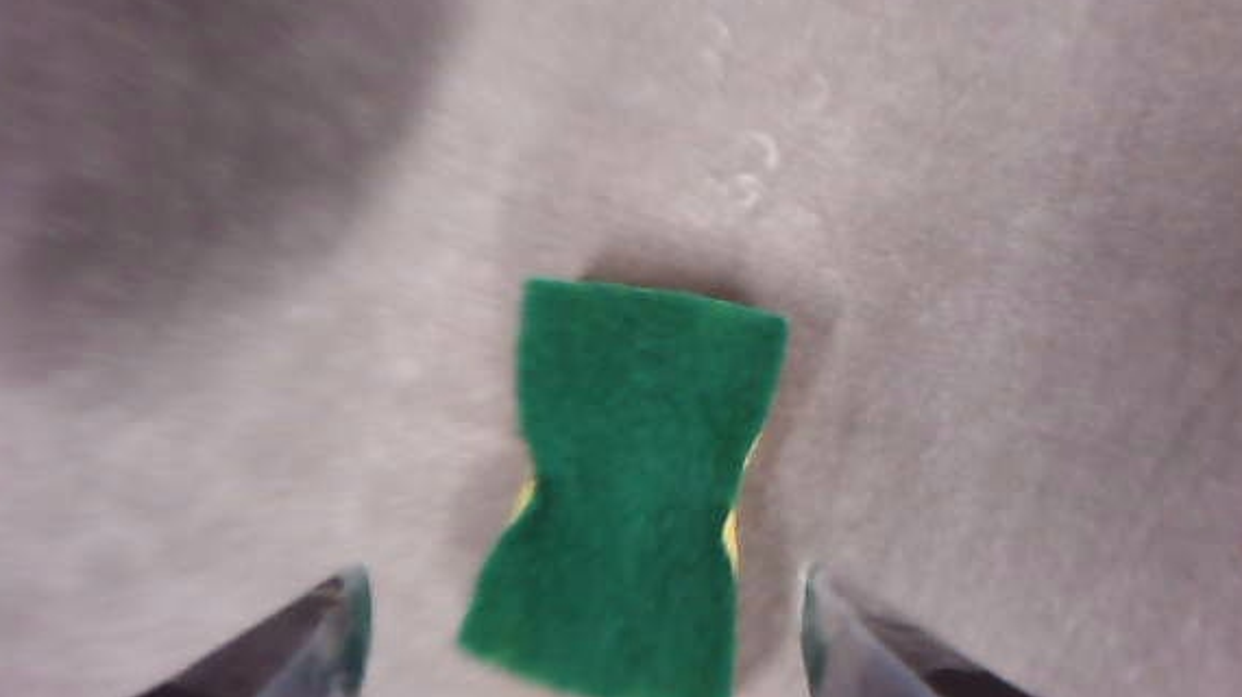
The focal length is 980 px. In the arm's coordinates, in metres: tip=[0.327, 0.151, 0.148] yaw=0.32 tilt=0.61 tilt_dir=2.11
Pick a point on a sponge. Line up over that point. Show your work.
Sponge: pixel (630, 493)
Where the gripper would land: (647, 604)
Offset right in the image: about -0.004 m
Offset up in the image: about 0.026 m
Image right, in the arm's axes = (cos(yaw), sin(yaw)) = (cos(0.32), sin(0.32)) = (0.949, 0.315)
Image up, in the arm's axes = (-sin(yaw), cos(yaw)) = (-0.315, 0.949)
Move = offset right * image right + offset up * image up = -0.004 * (0.949, 0.315) + 0.026 * (-0.315, 0.949) = (-0.012, 0.023) m
Goal = tip + move = (0.327, 0.151) + (-0.012, 0.023) = (0.315, 0.174) m
Length of the move = sqrt((-0.012)^2 + 0.023^2) = 0.026 m
Lined up already (within 0.02 m)? 0.026 >= 0.02, so no
